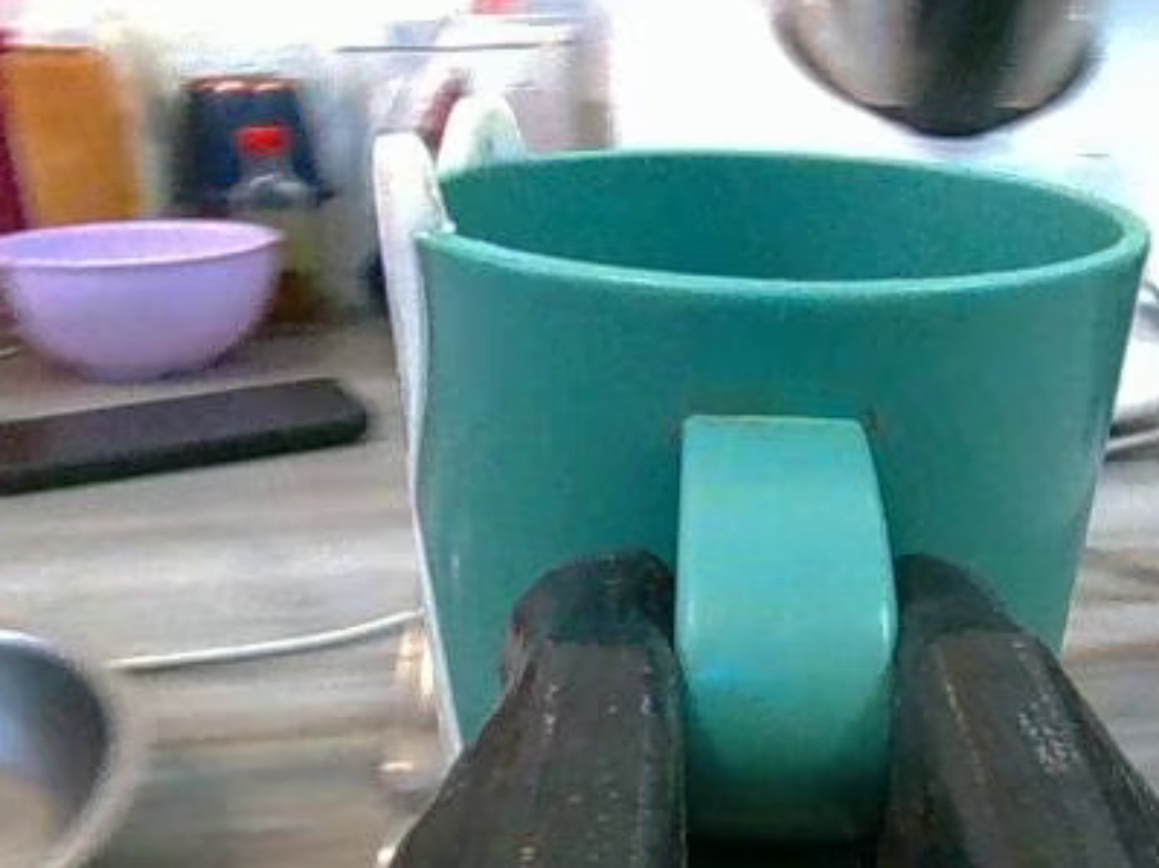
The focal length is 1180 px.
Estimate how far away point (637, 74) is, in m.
0.53
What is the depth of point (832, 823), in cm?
7.7
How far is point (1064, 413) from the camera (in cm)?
11.1
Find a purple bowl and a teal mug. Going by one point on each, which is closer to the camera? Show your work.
Purple bowl: pixel (146, 297), depth ≈ 55.8 cm
Teal mug: pixel (785, 375), depth ≈ 9.2 cm
Comparison: 9.2 < 55.8
Closer: teal mug
